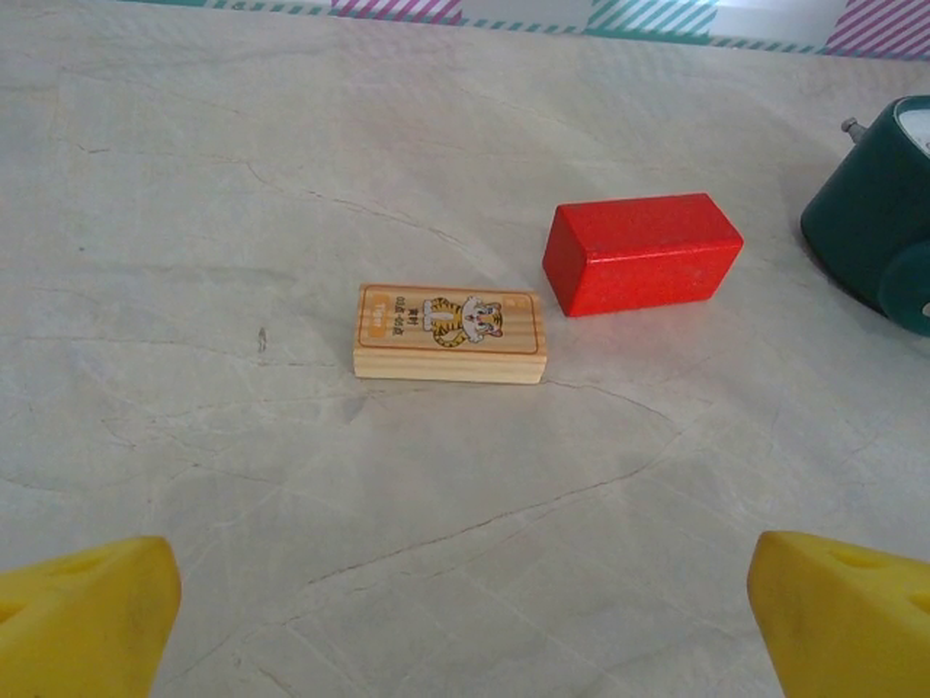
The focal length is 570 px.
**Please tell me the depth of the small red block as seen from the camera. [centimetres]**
18.9 cm.

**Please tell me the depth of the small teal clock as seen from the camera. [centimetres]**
20.3 cm.

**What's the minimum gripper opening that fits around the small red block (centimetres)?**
4.0 cm.

